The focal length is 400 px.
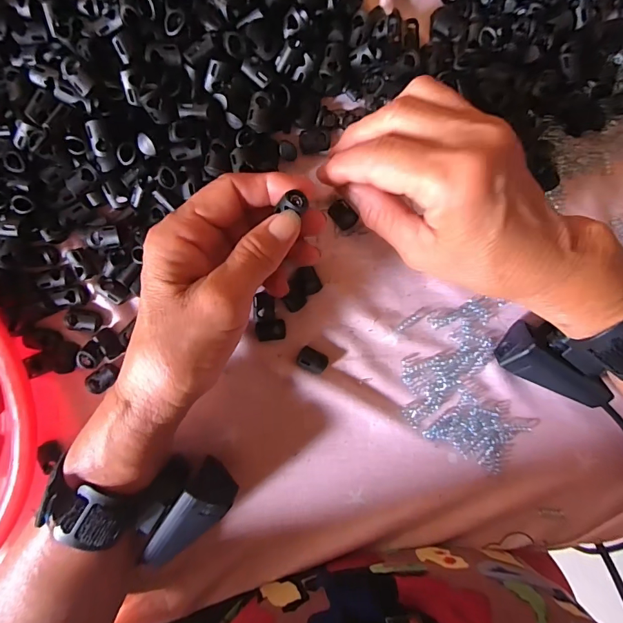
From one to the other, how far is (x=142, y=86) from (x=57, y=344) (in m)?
0.169

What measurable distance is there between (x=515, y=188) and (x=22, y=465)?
0.322m

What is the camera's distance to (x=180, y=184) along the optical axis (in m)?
0.247

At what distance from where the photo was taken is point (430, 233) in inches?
8.31

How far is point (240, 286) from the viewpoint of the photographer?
19.4cm

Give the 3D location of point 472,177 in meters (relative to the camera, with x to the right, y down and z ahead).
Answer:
(0.071, -0.059, 0.176)

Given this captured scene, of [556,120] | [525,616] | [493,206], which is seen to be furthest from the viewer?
[556,120]

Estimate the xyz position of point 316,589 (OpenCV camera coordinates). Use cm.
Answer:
(0.3, 16.8, 24.3)

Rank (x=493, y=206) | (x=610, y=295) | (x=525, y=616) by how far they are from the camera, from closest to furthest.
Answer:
(x=493, y=206)
(x=610, y=295)
(x=525, y=616)

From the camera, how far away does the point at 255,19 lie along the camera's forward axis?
8.88 inches

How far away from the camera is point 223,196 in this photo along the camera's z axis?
0.205 m

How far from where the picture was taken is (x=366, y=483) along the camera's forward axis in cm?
28.8

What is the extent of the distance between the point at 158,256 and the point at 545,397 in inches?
10.79

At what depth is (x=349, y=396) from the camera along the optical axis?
10.95 inches

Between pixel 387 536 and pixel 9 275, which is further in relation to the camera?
pixel 387 536

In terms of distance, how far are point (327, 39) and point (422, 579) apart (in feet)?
1.093

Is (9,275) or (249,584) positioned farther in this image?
(249,584)

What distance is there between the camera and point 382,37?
24.1cm

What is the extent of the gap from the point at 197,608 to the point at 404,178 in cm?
31.1

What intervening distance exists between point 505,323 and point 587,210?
0.096m

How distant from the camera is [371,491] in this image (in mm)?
289

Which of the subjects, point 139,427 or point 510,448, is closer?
point 139,427

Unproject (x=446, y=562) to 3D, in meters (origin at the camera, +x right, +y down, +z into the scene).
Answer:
(0.089, 0.165, 0.264)
